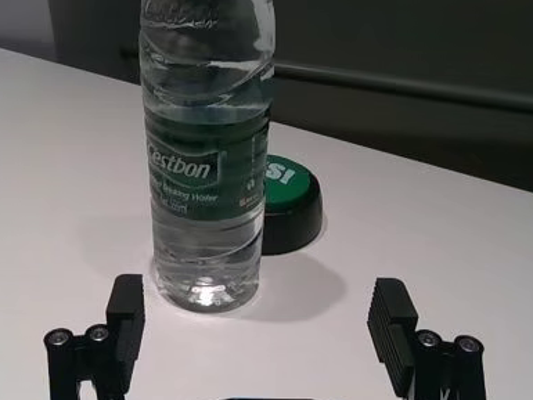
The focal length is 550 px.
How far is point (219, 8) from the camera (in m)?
0.218
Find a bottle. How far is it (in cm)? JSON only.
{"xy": [206, 122], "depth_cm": 24.1}
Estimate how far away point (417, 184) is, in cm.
43.7
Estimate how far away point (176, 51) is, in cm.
22.8
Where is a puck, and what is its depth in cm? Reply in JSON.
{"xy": [291, 198], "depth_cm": 35.3}
